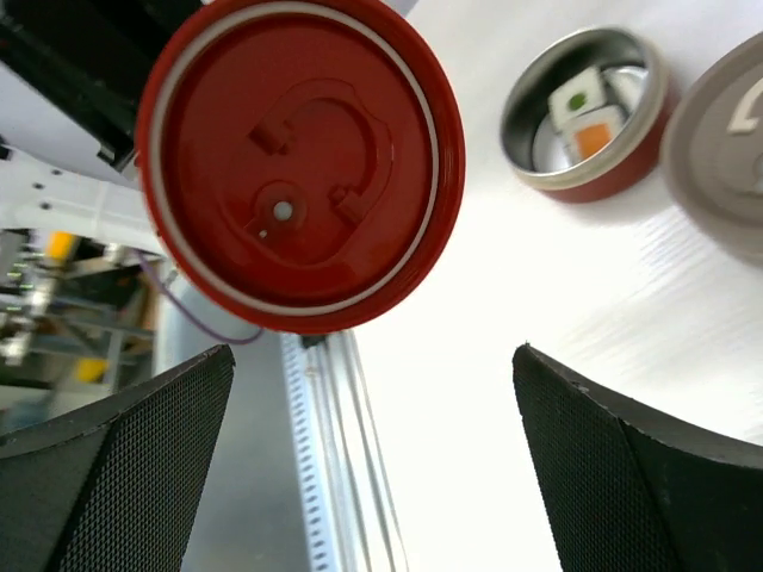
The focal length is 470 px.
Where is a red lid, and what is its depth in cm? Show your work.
Location: (301, 136)
Opposite edges: (141, 166), (464, 166)
Apparent span = 464 - 141 = 323 px
True span ~ 10.8 cm
Depth = focal length * true span / apparent span = 470 * 10.8 / 323 = 15.7 cm
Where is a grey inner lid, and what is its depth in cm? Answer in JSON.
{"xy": [713, 136], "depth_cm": 24.1}
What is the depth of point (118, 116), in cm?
17.3
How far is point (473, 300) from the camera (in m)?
0.406
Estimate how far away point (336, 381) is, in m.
0.520
